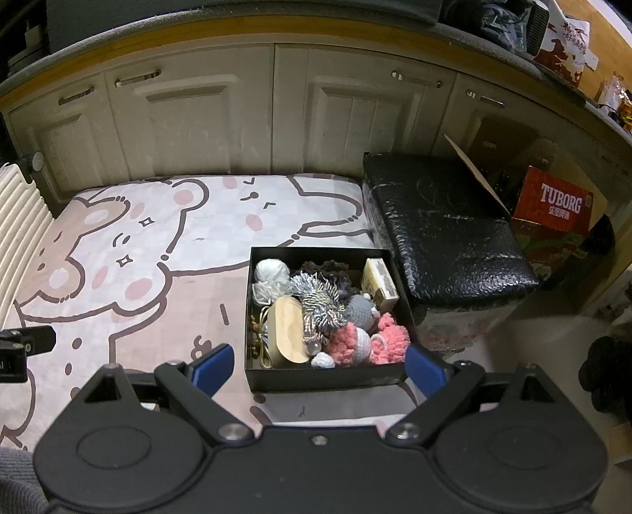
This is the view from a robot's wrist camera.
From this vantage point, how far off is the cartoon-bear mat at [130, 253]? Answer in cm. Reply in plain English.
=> From the viewpoint of this photo, the cartoon-bear mat at [130, 253] is 44.3 cm away.
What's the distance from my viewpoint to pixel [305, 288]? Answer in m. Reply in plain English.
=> The distance from the camera to pixel [305, 288] is 0.358 m.
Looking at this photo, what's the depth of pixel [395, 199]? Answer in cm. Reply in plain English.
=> The camera is separated from pixel [395, 199] by 47.9 cm.
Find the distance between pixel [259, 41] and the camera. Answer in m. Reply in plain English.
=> Pixel [259, 41] appears at a camera distance of 0.377 m.
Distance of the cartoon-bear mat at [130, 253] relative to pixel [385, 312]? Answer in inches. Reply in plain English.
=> A string stretched from pixel [385, 312] to the cartoon-bear mat at [130, 253] would measure 17.3 in.
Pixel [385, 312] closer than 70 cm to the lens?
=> Yep.
